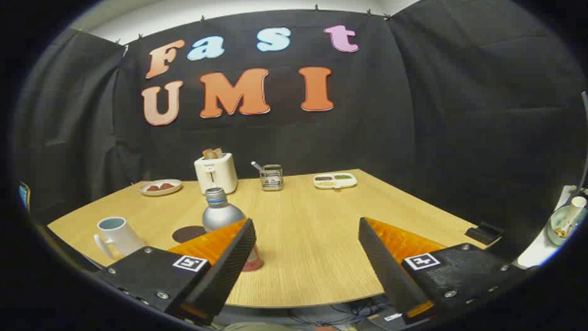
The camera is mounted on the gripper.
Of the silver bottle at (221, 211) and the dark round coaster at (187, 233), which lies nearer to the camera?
The silver bottle
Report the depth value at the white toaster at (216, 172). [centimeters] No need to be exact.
72 centimeters
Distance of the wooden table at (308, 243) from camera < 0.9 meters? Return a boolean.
True
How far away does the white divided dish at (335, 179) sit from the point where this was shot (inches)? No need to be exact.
32 inches
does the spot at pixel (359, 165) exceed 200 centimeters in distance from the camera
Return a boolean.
False
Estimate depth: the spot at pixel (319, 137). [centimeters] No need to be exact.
97 centimeters
